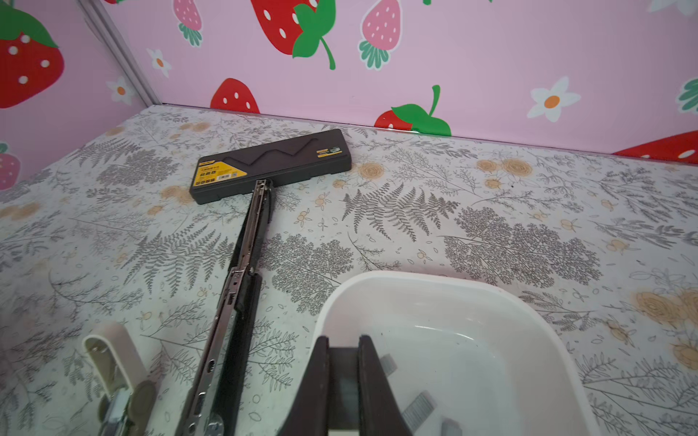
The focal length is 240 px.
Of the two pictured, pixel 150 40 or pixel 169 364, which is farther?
pixel 150 40

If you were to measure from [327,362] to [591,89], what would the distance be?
1.638 feet

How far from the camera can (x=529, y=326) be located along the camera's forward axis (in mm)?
169

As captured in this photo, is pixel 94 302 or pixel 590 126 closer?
pixel 94 302

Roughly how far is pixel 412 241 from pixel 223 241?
245mm

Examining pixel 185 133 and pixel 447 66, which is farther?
pixel 185 133

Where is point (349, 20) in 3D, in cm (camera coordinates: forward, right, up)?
(40.6, 0.7, 29.8)

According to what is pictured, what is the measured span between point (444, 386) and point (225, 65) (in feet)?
2.173

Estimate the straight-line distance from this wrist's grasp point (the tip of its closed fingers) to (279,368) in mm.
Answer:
163

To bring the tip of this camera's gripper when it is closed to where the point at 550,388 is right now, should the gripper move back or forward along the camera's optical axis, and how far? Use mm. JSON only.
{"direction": "forward", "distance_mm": 59}

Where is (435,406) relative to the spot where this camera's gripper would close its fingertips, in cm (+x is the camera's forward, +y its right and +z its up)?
(9.6, 7.2, -9.2)

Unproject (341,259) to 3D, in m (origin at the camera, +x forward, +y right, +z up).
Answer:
(0.290, -0.003, -0.053)

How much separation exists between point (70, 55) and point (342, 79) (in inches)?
24.05

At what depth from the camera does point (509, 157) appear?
0.382 m

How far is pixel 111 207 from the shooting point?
393 millimetres

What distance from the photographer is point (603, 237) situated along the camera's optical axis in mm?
277

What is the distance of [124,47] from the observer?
60.5cm

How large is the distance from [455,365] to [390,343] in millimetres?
55

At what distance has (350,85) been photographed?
1.561 ft

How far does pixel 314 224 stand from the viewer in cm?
32.9

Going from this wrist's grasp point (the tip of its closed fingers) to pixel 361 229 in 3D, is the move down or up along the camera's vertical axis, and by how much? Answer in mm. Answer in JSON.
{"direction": "up", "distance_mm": 29}

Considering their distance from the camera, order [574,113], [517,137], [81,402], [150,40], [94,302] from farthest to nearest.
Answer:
1. [150,40]
2. [517,137]
3. [574,113]
4. [94,302]
5. [81,402]

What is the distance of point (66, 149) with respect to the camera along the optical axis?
559 millimetres

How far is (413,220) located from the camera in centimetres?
31.9

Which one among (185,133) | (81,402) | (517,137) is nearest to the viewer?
(81,402)

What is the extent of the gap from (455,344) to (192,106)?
784 mm

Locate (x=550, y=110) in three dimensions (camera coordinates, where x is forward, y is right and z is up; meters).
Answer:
(0.385, 0.324, 0.150)
